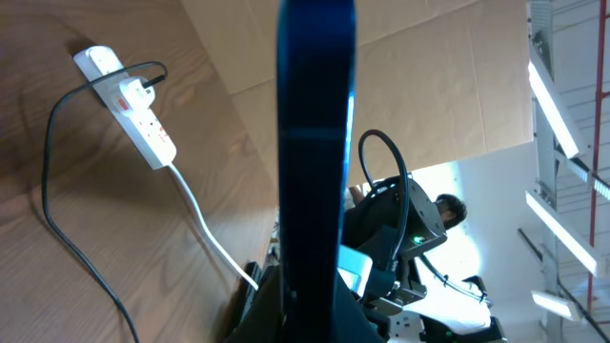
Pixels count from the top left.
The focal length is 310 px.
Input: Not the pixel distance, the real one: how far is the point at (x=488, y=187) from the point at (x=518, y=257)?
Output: Close to 128.8 centimeters.
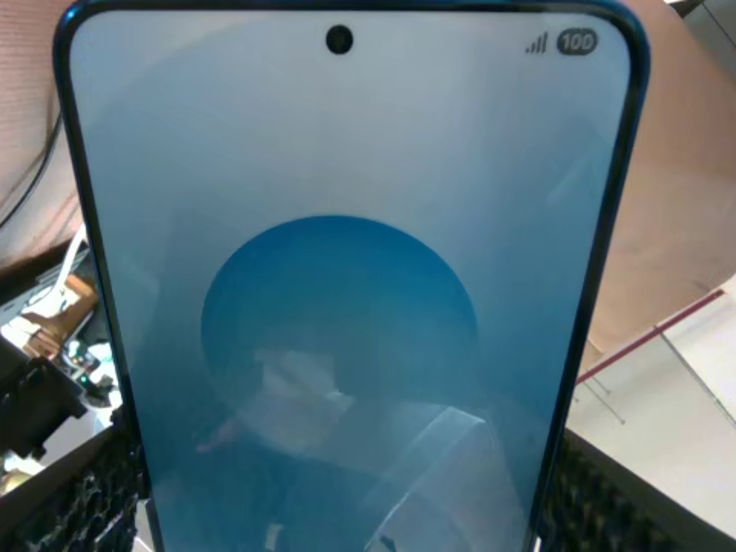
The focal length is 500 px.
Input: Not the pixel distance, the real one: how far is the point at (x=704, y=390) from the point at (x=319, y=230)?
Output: Close to 304.0 centimeters.
